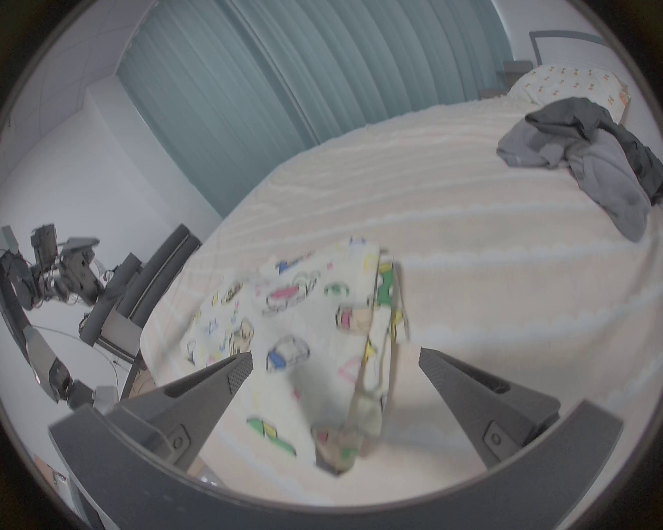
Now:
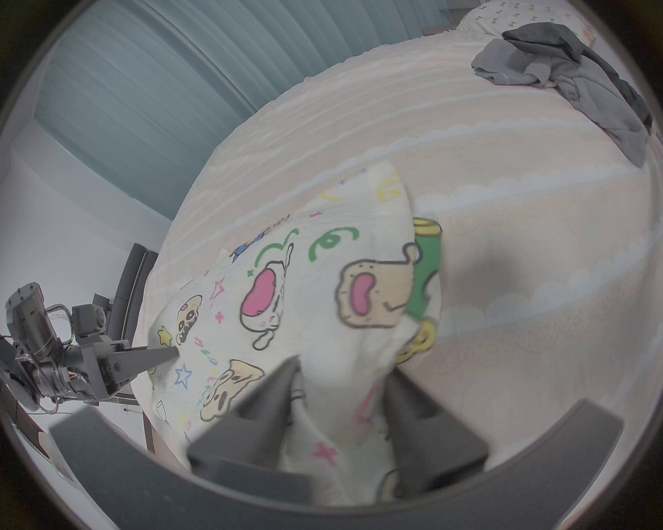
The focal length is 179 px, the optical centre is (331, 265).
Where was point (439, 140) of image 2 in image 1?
[435, 217]
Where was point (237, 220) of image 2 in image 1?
[286, 238]
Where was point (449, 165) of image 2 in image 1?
[432, 237]
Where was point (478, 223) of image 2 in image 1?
[433, 278]
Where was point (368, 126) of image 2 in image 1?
[395, 194]
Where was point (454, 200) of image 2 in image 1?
[425, 261]
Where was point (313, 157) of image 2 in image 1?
[351, 208]
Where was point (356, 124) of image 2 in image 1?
[388, 190]
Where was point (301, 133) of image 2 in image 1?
[349, 184]
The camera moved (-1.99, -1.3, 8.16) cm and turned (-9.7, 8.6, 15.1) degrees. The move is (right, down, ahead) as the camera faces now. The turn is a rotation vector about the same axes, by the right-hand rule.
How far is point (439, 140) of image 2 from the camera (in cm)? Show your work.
Same point in image 1: (435, 217)
Lens distortion: too large to triangulate
Depth ≈ 12.7 cm
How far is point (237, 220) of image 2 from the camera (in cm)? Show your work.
Same point in image 1: (286, 238)
Lens distortion: too large to triangulate
Depth ≈ 24.2 cm
